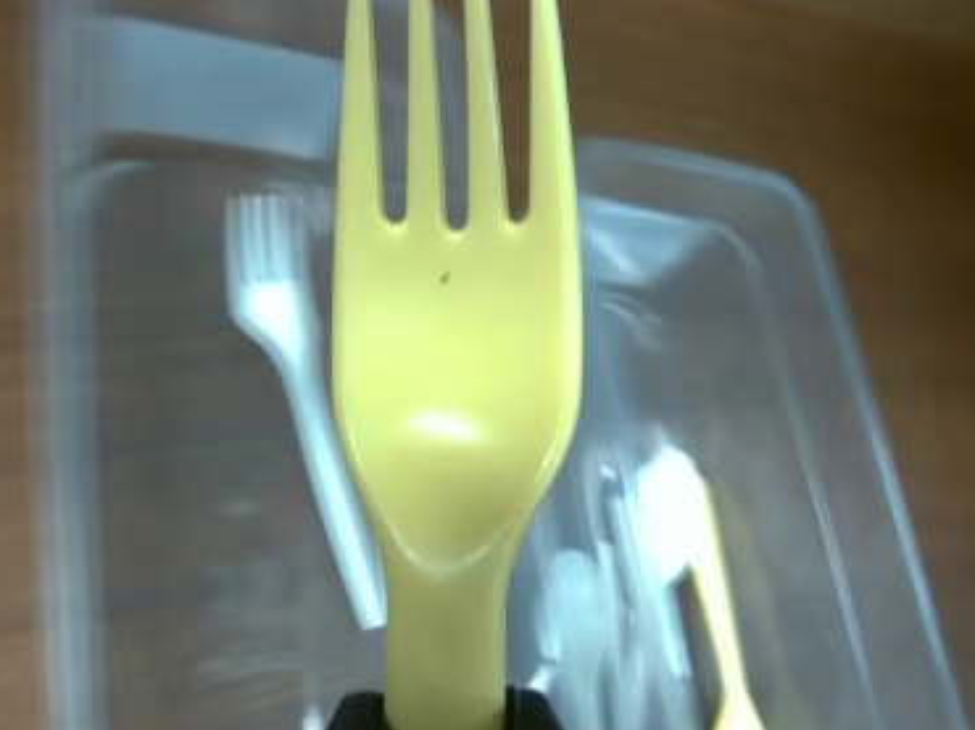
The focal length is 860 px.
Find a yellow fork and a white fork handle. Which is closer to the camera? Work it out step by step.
Yellow fork: at (459, 325), depth ~ 9.5 cm
White fork handle: at (306, 399), depth ~ 33.4 cm
Compare the depths: 9.5 < 33.4
Closer: yellow fork
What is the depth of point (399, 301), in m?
0.095
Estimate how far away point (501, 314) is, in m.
0.094
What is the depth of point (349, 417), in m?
0.096
